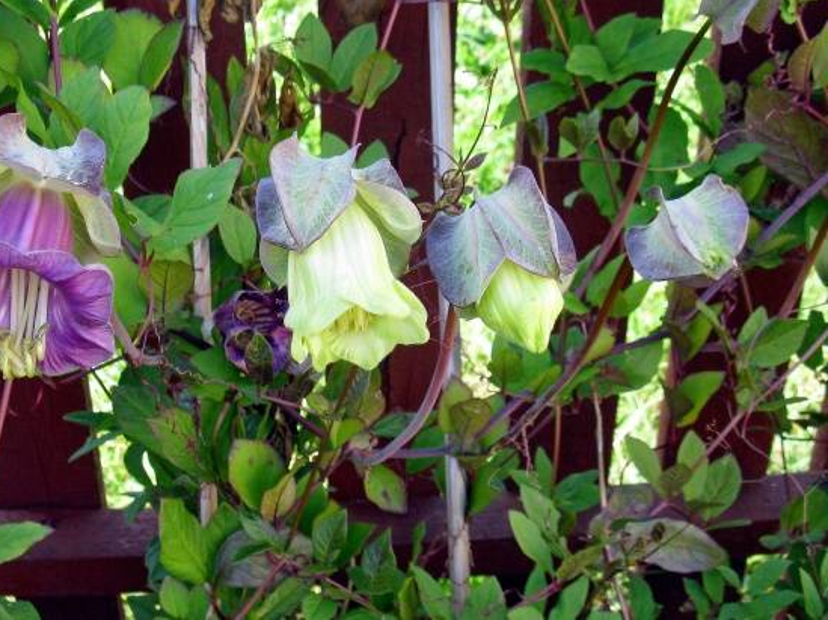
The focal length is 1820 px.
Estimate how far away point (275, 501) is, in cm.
54.5
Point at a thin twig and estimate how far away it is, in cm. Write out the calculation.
Pixel: (643, 165)
Endpoints: (582, 294), (709, 20)
Size in the image = √((709 − 582)² + (294 − 20)²) = 302 px
True size ≈ 8.6 cm
Depth = focal length × true size ÷ size in the image = 1820 × 8.6 ÷ 302 = 51.8 cm
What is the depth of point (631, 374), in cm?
62.9
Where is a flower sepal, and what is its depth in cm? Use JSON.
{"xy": [32, 172], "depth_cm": 40.9}
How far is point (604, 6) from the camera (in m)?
0.676
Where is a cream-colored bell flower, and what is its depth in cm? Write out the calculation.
Pixel: (350, 296)
Endpoints: (338, 216), (361, 367)
Size in the image = √((361 − 338)² + (367 − 216)²) = 153 px
True size ≈ 3.4 cm
Depth = focal length × true size ÷ size in the image = 1820 × 3.4 ÷ 153 = 40.4 cm
